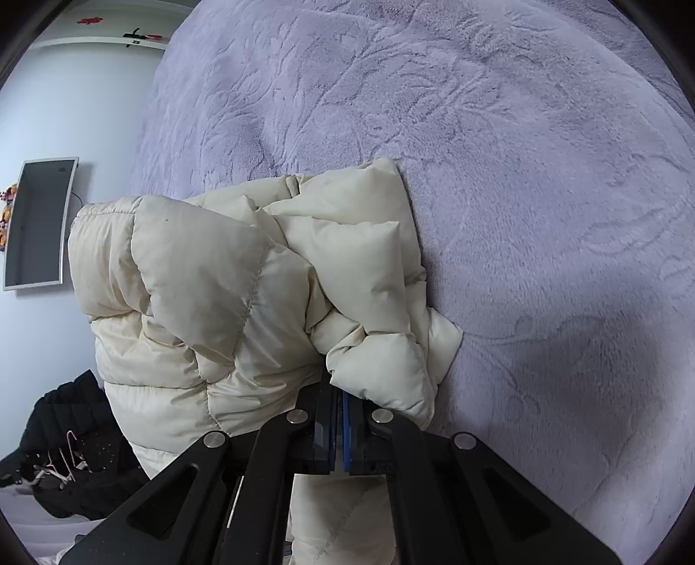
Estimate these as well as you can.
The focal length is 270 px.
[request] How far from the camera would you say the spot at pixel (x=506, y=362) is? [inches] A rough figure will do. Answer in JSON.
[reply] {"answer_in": 3}
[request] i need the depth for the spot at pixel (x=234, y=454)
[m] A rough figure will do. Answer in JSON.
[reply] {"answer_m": 0.06}
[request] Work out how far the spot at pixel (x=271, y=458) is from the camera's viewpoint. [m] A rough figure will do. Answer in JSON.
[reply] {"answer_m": 0.06}
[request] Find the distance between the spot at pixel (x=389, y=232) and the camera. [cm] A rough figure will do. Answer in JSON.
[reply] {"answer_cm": 8}
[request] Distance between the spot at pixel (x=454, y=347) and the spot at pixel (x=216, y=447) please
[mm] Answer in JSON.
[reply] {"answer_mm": 82}
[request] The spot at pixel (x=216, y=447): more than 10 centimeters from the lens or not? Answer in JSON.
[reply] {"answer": false}
